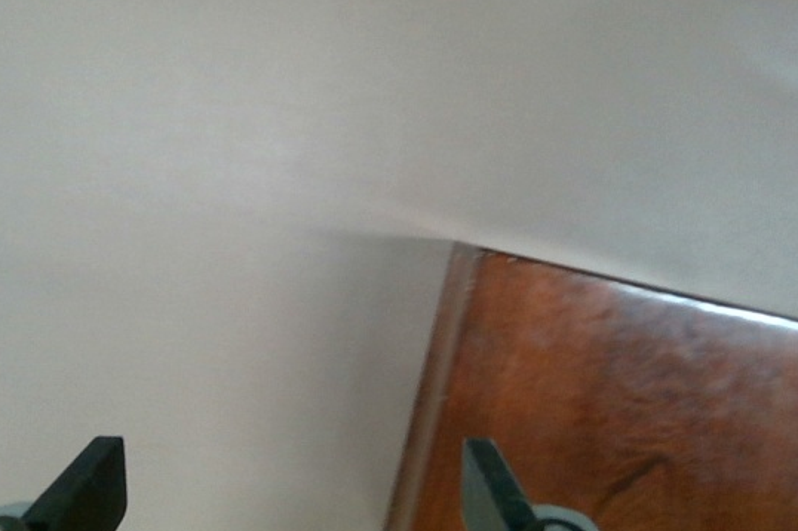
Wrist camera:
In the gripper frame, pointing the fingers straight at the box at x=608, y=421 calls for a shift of 20.7 cm right and 7.9 cm down.
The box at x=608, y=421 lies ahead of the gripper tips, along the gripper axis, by 23.4 cm.
